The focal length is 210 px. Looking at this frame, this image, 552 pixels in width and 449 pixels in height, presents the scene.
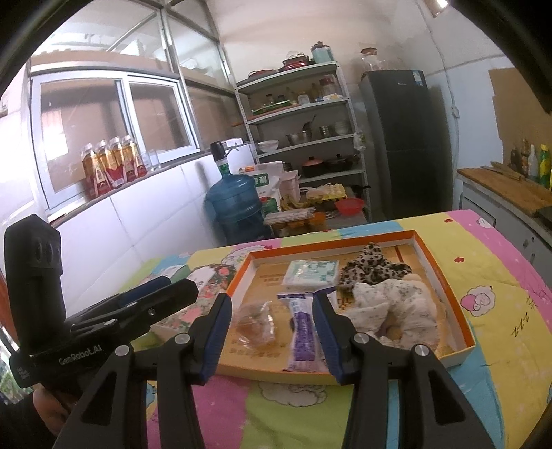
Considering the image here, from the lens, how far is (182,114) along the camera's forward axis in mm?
1095

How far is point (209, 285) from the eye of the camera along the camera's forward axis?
29.3cm

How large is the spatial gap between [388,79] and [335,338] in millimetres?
1967

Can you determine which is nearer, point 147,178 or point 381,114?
point 147,178

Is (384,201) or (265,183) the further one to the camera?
(384,201)

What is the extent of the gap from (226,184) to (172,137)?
0.46m

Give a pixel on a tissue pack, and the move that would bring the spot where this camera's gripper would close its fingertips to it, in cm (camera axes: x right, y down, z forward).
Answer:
[311, 273], offset (5.3, 1.0, 17.1)

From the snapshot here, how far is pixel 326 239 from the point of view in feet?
1.40

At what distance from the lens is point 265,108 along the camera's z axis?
1709 mm

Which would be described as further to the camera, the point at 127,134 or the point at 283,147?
the point at 283,147

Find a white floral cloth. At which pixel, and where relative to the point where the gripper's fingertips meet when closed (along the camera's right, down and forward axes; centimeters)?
[397, 304], offset (11.3, 2.2, 3.6)

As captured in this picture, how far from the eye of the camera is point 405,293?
0.549 ft

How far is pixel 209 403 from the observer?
0.18 metres

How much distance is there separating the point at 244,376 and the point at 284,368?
4.5cm

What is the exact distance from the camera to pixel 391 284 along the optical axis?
0.18 meters

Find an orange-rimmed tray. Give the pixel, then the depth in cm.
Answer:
(328,244), 34.9 cm

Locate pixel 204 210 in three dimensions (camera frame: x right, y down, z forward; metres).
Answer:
(-0.367, -0.166, 1.081)

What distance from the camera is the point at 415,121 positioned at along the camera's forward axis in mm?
1290

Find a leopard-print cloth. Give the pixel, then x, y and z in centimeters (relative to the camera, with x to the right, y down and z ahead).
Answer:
(373, 271), at (12.5, 3.8, 24.4)

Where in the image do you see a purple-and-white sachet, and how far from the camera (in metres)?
(302, 332), 0.199 metres

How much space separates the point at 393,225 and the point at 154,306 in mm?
438

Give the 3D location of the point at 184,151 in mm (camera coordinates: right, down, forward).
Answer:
(-519, -526, 1080)
